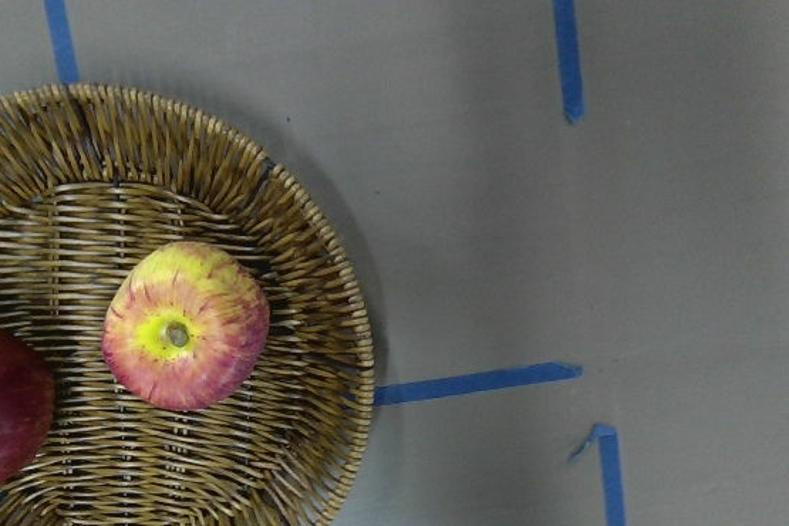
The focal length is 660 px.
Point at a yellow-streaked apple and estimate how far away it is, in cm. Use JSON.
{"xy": [186, 320], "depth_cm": 26.2}
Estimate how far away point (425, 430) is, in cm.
34.0
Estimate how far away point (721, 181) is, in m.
0.319
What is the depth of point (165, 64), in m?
0.317
